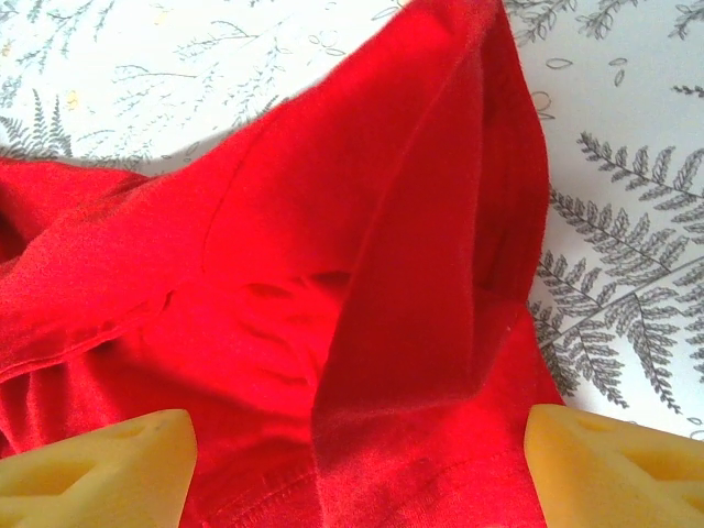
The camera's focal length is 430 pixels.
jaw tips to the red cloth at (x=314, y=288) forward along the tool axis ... 7.6 centimetres.
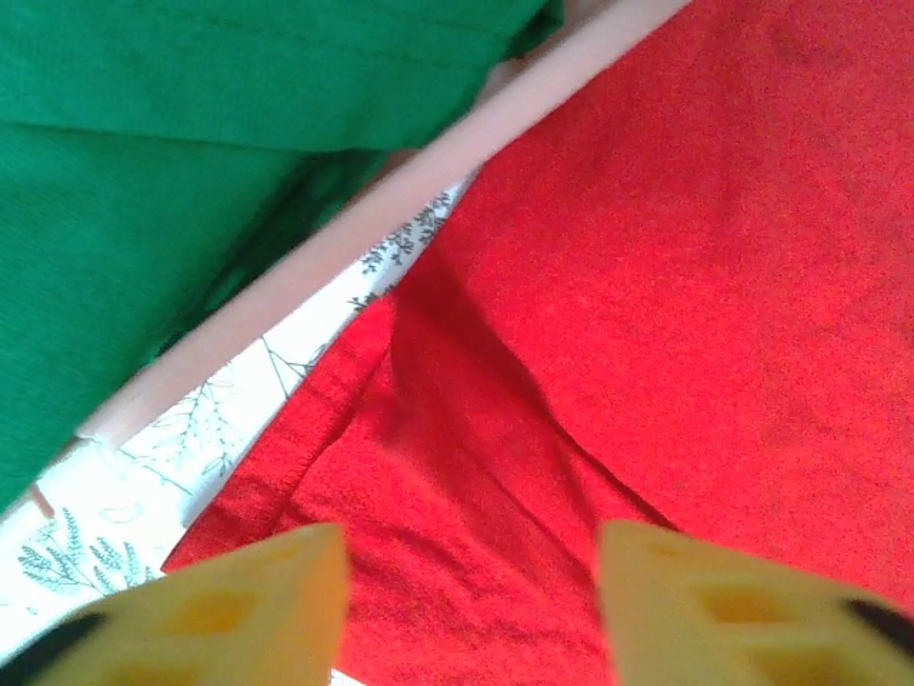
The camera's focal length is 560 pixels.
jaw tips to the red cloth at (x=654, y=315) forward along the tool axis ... 9.9 centimetres.
